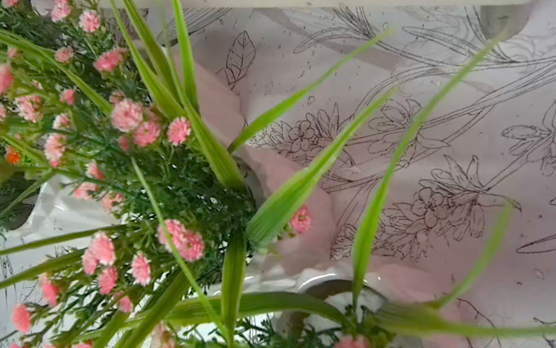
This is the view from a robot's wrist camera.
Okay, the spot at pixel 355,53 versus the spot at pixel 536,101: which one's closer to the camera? The spot at pixel 536,101
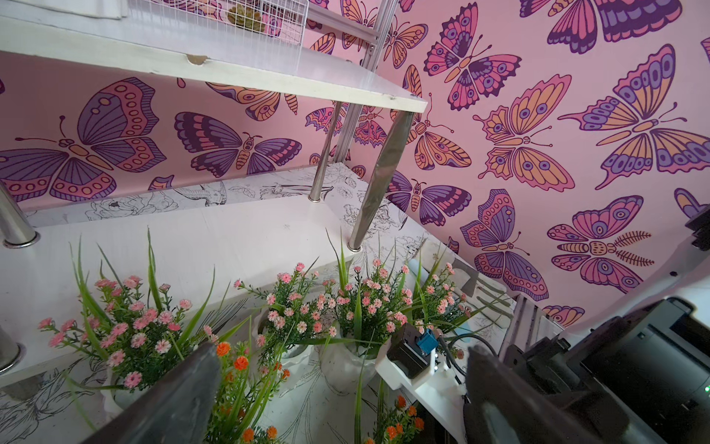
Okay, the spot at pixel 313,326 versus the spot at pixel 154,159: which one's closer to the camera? The spot at pixel 313,326
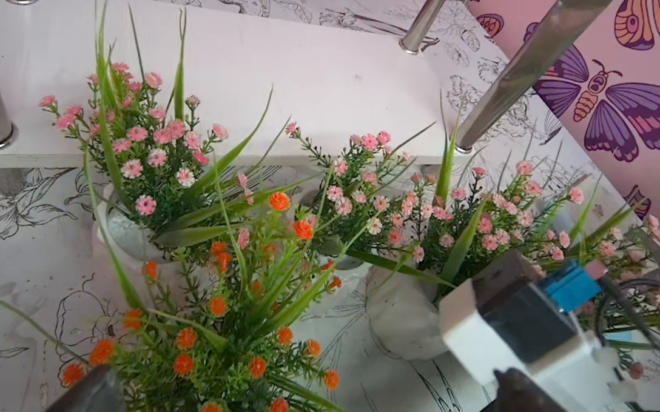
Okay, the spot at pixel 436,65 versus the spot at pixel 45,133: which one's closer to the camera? The spot at pixel 45,133
